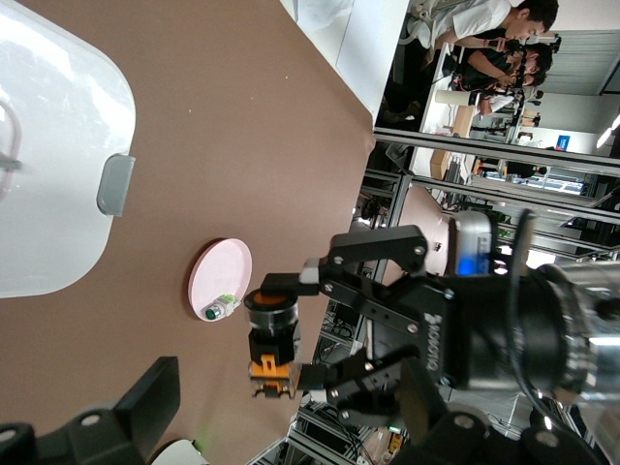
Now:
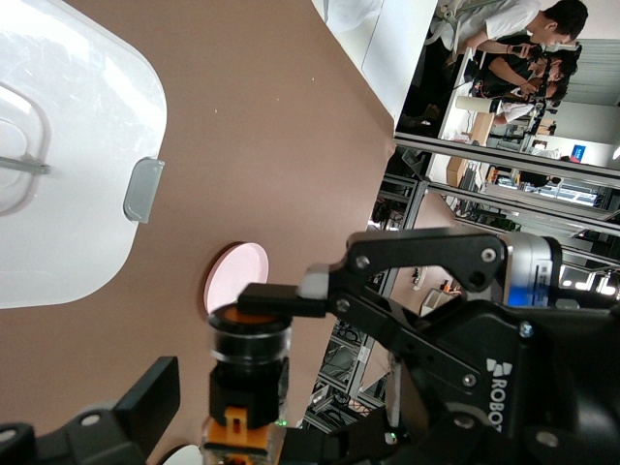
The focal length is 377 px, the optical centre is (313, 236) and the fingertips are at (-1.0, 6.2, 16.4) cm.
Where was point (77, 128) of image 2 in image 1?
[46, 126]
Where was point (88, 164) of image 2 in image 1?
[59, 160]
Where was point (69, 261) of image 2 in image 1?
[44, 253]
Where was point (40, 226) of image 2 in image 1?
[14, 219]
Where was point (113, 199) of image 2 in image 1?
[86, 193]
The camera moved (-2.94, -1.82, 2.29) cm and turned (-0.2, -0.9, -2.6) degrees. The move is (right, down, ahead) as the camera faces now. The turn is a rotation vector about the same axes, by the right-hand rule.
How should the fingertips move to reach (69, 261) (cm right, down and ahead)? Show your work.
In image 1: (44, 253)
Lens distortion: small
Corrected for the turn = (44, 253) rotated by (0.2, 0.9, 2.6) degrees = (52, 240)
Parallax in y = 240 - 261 = -21 px
Pixels from centre = 240 - 236 = 4 px
Depth = (focal length * move down - pixels from centre * move ahead) / parallax = (377 * (-1.82) - 4 * 2.29) / (-21) = (-686.14 - 9.16) / (-21) = -695.3 / (-21) = 33.1 cm
Right of the camera ~ -21.7 cm
Down from the camera ~ 2.2 cm
From the fingertips = (right, down, depth) - fingertips = (-21.7, 2.2, 33.1) - (-1.0, 6.2, 16.4) = (-20.7, -4.0, 16.7) cm
Between the fingers? no
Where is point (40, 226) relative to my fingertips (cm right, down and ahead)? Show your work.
In image 1: (14, 219)
Lens distortion: small
Corrected for the turn = (14, 219) rotated by (0.2, 0.9, 2.6) degrees = (25, 205)
Parallax in y = 205 - 226 = -21 px
Pixels from centre = 205 - 236 = -31 px
Depth = (focal length * move down - pixels from centre * move ahead) / parallax = (377 * (-1.82) - (-31) * 2.29) / (-21) = (-686.14 - (-70.99)) / (-21) = -615.15 / (-21) = 29.3 cm
Right of the camera ~ -21.5 cm
Down from the camera ~ -0.8 cm
From the fingertips = (right, down, depth) - fingertips = (-21.5, -0.8, 29.3) - (-1.0, 6.2, 16.4) = (-20.5, -7.0, 12.9) cm
Between the fingers? no
